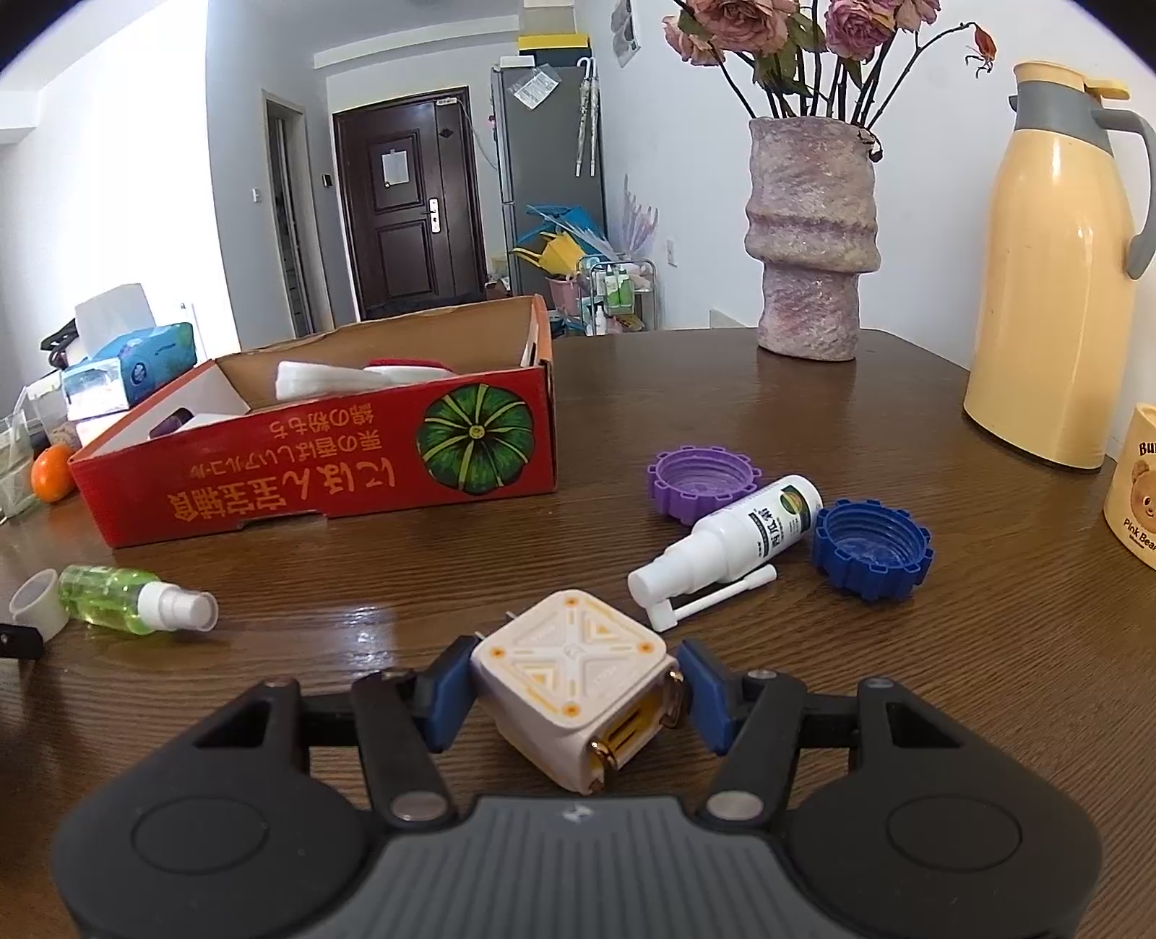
**Checking: how far is the white spray bottle at x=736, y=534 from the purple cap at x=704, y=479? Report lengths in centimetres. Just the number.**
6.0

**Could you tell me whether the white spray bottle would fit into a gap 1 cm wide? Return a boolean.**
False

**Work out how far the white spray bottle is from the camera's viewpoint. Report lengths in centimetres. Just the number.**
19.9

**Is the stone vase nearer to the camera than the cream cube-shaped plug adapter, or the other way round?**
cream cube-shaped plug adapter

